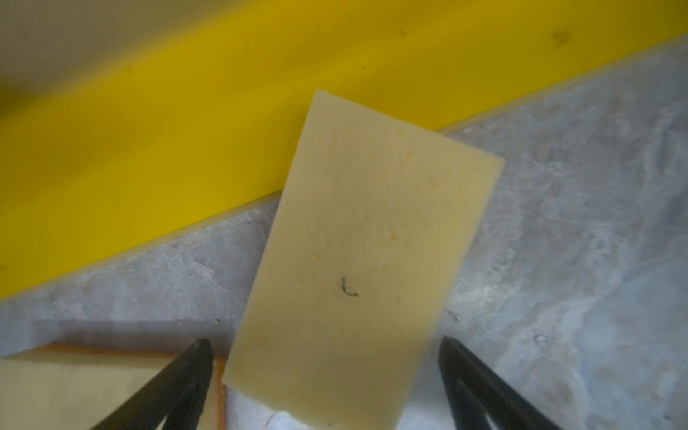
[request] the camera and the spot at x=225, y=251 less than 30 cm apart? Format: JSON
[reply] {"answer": true}
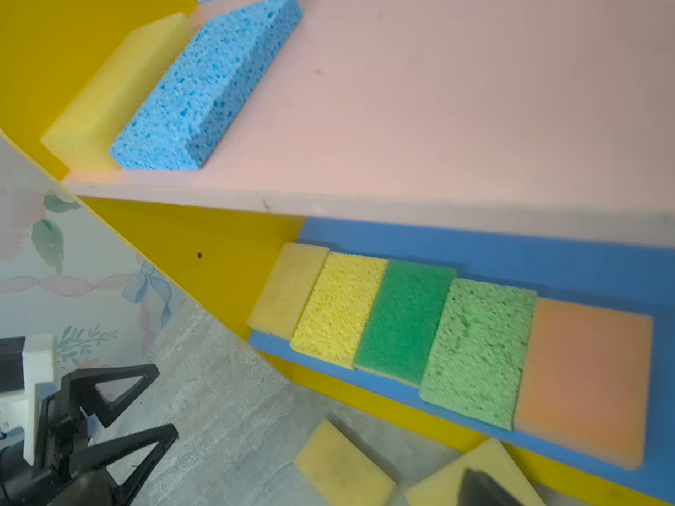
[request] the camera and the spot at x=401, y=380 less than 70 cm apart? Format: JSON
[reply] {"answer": true}
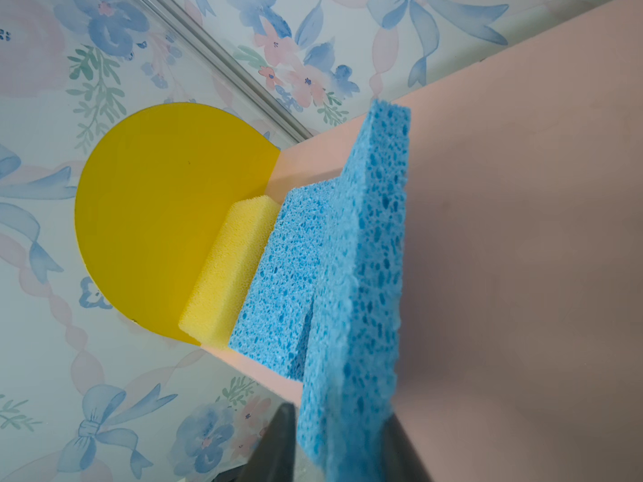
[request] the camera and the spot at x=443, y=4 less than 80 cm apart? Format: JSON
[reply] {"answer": true}
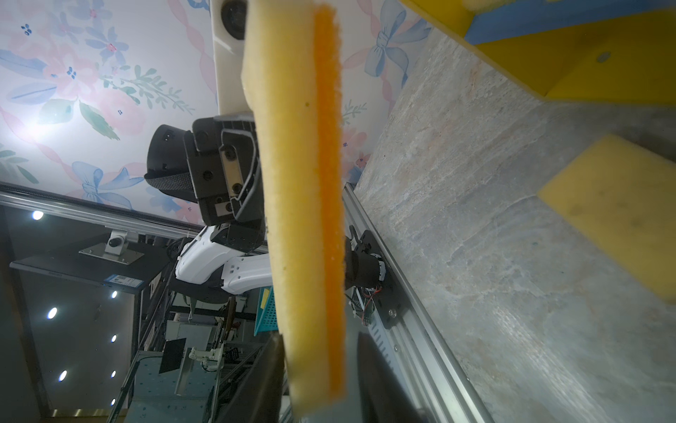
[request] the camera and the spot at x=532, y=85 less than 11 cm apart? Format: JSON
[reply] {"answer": false}
